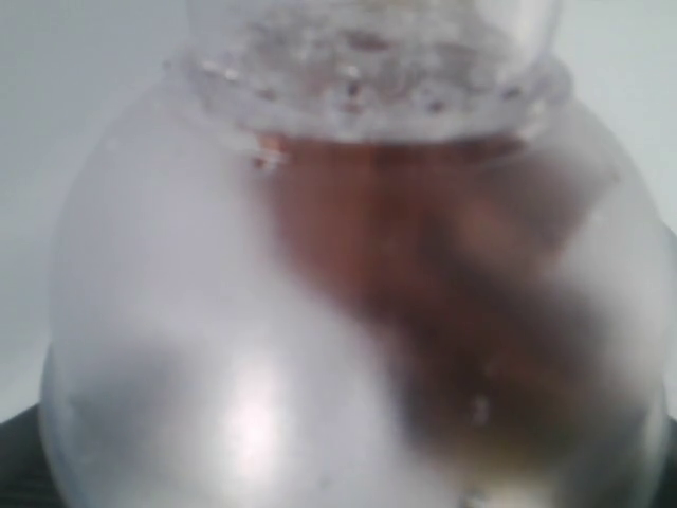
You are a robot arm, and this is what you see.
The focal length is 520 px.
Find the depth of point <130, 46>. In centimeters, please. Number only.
32.3
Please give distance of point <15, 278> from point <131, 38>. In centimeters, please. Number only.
16.4
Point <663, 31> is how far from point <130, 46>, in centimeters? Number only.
31.7
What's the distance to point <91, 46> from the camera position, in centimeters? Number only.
31.6
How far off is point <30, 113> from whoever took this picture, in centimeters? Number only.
31.2
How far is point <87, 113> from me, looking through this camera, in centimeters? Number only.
32.1
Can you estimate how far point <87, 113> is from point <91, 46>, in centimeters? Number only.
4.0
